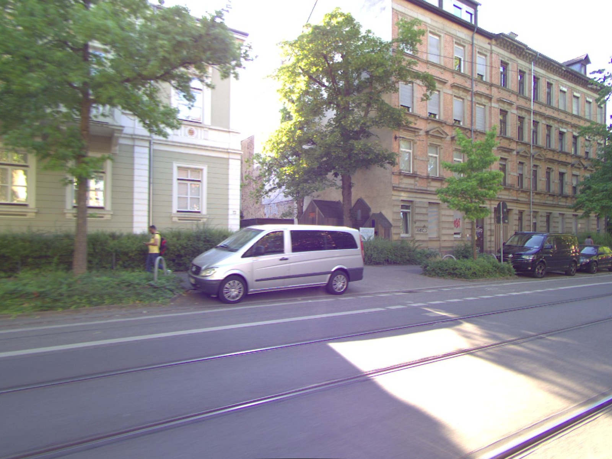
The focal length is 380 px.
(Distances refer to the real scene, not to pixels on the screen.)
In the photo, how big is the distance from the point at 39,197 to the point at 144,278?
658cm

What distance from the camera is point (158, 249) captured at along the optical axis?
472 inches

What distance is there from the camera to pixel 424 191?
23.0 metres

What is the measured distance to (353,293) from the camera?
1022cm

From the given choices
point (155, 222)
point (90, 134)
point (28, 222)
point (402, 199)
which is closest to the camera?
point (28, 222)

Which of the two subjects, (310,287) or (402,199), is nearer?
(310,287)

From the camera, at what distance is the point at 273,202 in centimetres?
3306

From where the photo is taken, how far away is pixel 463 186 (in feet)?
50.5

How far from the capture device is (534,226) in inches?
1179

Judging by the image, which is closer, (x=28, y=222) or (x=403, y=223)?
(x=28, y=222)

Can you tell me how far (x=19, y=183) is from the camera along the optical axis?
12533mm

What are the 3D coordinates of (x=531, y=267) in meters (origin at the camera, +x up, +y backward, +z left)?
(-1.61, -16.78, -10.01)

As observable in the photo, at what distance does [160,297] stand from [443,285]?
842cm

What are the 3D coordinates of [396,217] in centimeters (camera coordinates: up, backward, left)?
(66, -2153, -515)

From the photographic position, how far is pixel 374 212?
70.8 ft

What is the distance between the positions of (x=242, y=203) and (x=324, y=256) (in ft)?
96.6

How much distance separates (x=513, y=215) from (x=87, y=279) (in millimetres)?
28299

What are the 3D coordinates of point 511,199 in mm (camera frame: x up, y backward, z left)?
(2123, -27755, -15026)

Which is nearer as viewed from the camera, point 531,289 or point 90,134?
point 531,289

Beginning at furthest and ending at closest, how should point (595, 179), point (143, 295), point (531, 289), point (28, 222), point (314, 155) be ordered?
1. point (595, 179)
2. point (314, 155)
3. point (28, 222)
4. point (531, 289)
5. point (143, 295)

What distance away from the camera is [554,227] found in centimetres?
3144

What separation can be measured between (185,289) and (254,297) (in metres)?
2.06

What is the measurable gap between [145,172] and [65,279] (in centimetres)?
706
